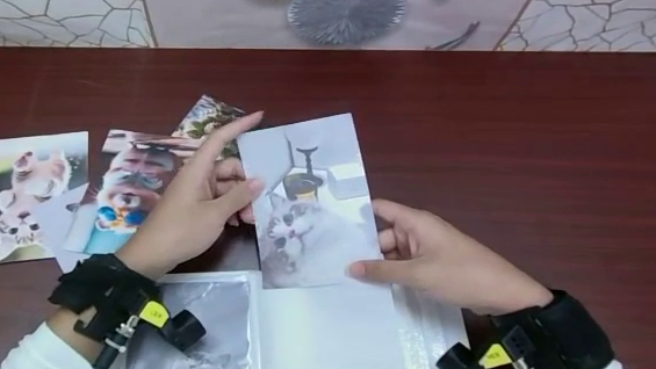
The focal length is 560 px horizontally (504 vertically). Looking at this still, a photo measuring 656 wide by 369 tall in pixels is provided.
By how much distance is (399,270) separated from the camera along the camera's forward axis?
0.44m

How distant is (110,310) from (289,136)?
21.0 centimetres

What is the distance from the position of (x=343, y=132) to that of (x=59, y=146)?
303 millimetres

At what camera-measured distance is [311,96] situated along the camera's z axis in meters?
0.63

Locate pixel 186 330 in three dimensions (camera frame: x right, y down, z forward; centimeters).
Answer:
(-10.8, 12.3, 42.3)

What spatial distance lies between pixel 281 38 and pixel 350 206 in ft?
0.86

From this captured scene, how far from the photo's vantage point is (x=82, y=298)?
1.278 feet

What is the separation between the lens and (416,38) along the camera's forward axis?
64.1 cm

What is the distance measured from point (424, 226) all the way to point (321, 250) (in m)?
0.09

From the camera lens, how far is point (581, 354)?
39.7cm

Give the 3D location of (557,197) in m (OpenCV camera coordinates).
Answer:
(0.209, 0.012, 0.559)

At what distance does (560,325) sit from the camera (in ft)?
1.31

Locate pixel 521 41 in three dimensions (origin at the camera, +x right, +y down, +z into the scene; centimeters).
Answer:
(21.3, -17.8, 65.5)

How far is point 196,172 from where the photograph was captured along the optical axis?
17.45 inches

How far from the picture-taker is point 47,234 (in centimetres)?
50.1

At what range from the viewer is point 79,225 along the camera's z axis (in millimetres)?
509
